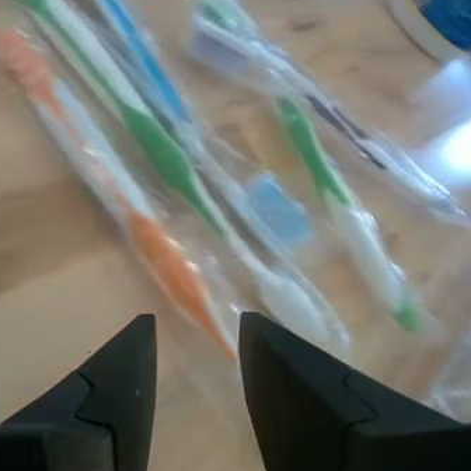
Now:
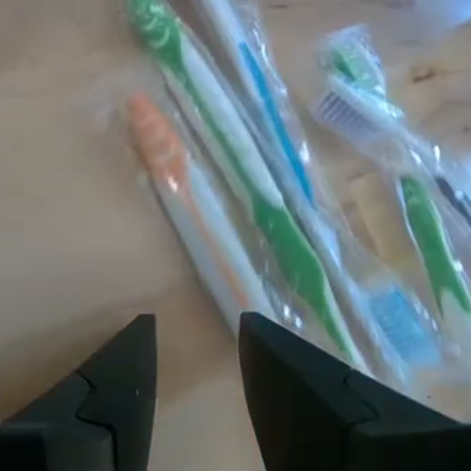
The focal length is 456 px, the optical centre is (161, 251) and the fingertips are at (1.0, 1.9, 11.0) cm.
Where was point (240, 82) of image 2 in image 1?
[104, 21]
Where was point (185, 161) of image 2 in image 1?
[53, 82]
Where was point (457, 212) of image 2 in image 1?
[330, 124]
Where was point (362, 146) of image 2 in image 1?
[235, 74]
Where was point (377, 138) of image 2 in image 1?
[247, 65]
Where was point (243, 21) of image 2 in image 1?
out of view
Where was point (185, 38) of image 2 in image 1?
out of view
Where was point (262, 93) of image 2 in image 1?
[127, 29]
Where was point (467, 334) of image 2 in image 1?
[349, 224]
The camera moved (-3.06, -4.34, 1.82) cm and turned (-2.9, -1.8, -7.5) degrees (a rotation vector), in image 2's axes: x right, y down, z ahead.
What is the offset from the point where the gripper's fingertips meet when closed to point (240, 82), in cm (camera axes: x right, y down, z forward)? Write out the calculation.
Same point in image 1: (104, 21)
Lens distortion: small
Without the rotation = (104, 21) rotated by (2.9, 1.8, 7.5) degrees = (150, -13)
Parallax in y = -13 - 82 = -95 px
Pixels from centre = -13 - 251 = -264 px
Depth = (focal length * move down - pixels from centre * move ahead) / parallax = (456 * (-4.34) - (-264) * 1.82) / (-95) = (-1979.04 - (-480.48)) / (-95) = -1498.56 / (-95) = 15.8 cm
Right of the camera = (x - centre x) * depth / focal length = (240 - 161) * 15.8 / 456 = 2.7 cm
Down from the camera = (y - centre y) * depth / focal length = (82 - 251) * 15.8 / 456 = -5.9 cm
Offset = (right, down, depth) - fingertips = (2.7, -5.9, 15.8) - (1.0, 1.9, 11.0) = (1.7, -7.8, 4.8) cm
Between the fingers? no
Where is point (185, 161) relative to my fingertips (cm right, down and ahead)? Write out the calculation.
Same point in image 1: (53, 82)
Lens distortion: small
Without the rotation = (53, 82) rotated by (2.9, 1.8, 7.5) degrees = (91, 44)
Parallax in y = 44 - 161 = -117 px
Pixels from centre = 44 - 251 = -207 px
Depth = (focal length * move down - pixels from centre * move ahead) / parallax = (456 * (-4.34) - (-207) * 1.82) / (-117) = (-1979.04 - (-376.74)) / (-117) = -1602.3 / (-117) = 13.7 cm
Right of the camera = (x - centre x) * depth / focal length = (185 - 161) * 13.7 / 456 = 0.7 cm
Down from the camera = (y - centre y) * depth / focal length = (161 - 251) * 13.7 / 456 = -2.7 cm
Offset = (right, down, depth) - fingertips = (0.7, -2.7, 13.7) - (1.0, 1.9, 11.0) = (-0.3, -4.6, 2.7) cm
Between the fingers? no
